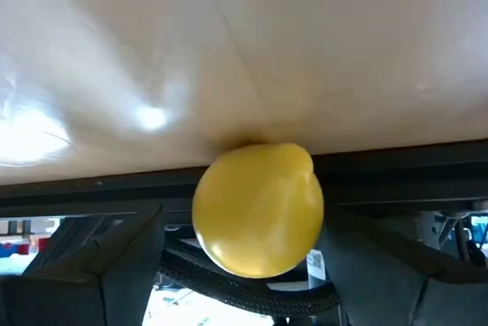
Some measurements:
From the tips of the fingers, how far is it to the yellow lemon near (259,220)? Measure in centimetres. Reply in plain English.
Straight-line range from the fingertips to the yellow lemon near (259,220): 1.6 cm.
